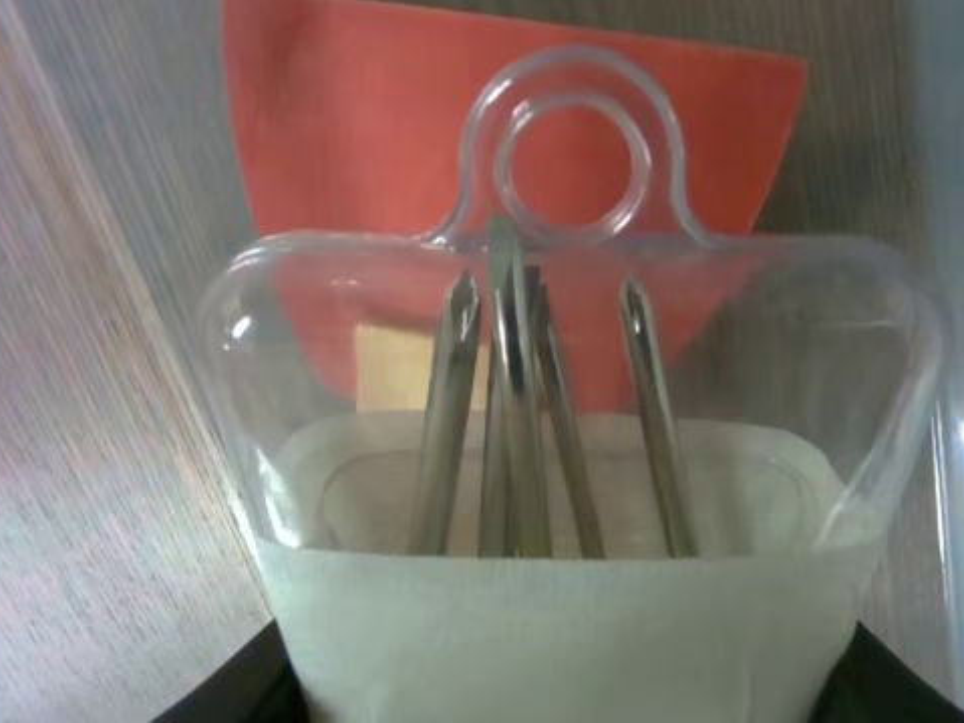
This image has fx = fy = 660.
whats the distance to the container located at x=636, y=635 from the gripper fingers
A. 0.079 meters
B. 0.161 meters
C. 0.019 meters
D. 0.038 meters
D. 0.038 meters
